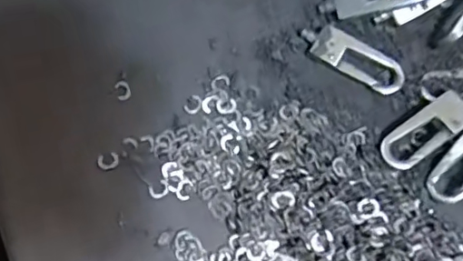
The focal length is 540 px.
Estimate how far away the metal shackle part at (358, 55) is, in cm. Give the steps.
Edges: (302, 31), (402, 87)
Physical size ~ 4.7 cm
Apparent size = sqrt((402 - 302)**2 + (87 - 31)**2) = 115 px
Distance = focal length * physical size / apparent size = 540 * 4.7 / 115 = 22.1 cm
